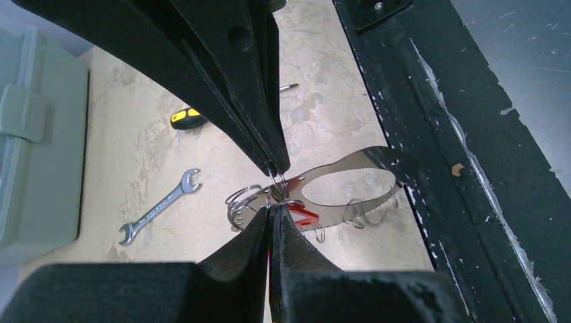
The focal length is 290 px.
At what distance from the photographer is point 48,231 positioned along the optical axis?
448mm

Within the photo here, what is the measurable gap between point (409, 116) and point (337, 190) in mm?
108

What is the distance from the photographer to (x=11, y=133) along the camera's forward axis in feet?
1.436

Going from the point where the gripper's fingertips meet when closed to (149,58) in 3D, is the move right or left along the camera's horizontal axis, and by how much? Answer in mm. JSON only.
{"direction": "left", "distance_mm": 37}

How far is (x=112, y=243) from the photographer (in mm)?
450

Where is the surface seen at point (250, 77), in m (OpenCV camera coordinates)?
(-0.014, -0.032, 0.106)

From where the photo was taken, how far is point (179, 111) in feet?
1.385

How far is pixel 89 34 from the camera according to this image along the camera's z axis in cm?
7.9

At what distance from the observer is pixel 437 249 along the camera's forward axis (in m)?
0.258

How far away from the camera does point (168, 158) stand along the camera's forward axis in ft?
1.470

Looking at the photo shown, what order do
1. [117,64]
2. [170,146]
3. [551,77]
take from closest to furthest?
[551,77] → [170,146] → [117,64]

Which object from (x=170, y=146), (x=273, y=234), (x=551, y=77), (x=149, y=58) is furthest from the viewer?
(x=170, y=146)

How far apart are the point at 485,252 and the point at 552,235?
0.154 feet

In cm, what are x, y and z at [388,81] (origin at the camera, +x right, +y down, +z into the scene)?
(11.0, -9.1, 32.0)

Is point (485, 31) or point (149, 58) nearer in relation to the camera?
point (149, 58)

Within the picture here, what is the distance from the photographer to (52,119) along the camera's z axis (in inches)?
19.97

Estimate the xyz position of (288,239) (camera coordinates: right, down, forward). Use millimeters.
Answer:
(-1, 26, 102)

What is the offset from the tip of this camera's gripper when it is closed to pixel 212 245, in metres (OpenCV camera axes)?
(-0.091, 0.080, 0.219)

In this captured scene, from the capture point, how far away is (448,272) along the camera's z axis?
248 mm

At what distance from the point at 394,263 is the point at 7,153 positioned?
1.847ft

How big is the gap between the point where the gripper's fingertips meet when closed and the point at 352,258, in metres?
0.173

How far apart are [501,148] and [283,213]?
0.743ft

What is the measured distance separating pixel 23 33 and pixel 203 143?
17.33 inches

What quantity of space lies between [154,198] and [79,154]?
228mm

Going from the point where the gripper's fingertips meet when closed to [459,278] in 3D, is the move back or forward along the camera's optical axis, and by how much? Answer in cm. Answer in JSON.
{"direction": "forward", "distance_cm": 9.6}

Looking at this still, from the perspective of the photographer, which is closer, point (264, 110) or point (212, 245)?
point (264, 110)

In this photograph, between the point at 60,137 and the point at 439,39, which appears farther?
the point at 60,137
